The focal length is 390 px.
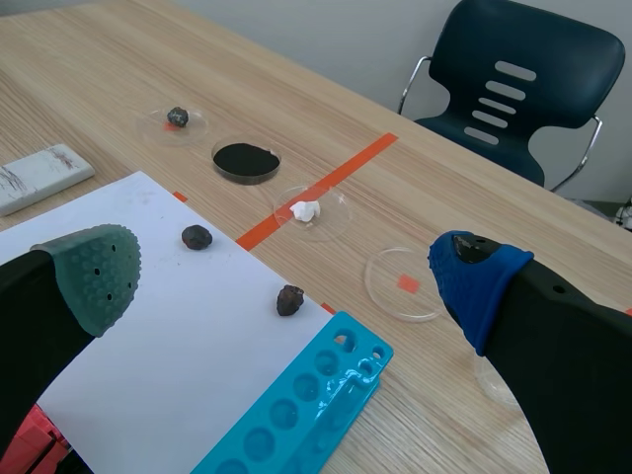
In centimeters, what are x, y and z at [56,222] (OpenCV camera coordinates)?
(-27.3, -1.3, 39.2)

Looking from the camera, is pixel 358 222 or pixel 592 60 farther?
pixel 592 60

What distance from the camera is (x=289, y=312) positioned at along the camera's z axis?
358 millimetres

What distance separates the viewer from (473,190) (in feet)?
1.77

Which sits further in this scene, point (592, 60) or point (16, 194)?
point (592, 60)

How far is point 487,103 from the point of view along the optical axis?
3.750ft

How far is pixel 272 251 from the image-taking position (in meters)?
0.41

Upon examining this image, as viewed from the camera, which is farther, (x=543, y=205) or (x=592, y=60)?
(x=592, y=60)

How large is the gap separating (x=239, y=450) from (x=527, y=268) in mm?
198

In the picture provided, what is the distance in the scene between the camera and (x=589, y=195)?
1.73 meters

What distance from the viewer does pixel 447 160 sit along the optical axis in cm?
58.0

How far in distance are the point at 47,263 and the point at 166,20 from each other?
0.85 m

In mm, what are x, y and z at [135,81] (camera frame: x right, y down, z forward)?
(-291, -240, 597)

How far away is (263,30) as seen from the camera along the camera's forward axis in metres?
1.32

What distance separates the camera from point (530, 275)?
8.4cm

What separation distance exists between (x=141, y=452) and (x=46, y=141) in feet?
1.32

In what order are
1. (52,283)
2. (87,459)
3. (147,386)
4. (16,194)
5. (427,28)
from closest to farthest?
1. (52,283)
2. (87,459)
3. (147,386)
4. (16,194)
5. (427,28)

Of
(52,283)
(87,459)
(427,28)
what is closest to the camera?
(52,283)

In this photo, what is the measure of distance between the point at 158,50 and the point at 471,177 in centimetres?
57.0

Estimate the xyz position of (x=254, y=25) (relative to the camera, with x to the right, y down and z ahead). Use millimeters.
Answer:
(-233, -718, 1311)

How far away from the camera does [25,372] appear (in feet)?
0.25

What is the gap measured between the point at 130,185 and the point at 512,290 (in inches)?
17.70

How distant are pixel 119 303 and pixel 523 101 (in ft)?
3.98
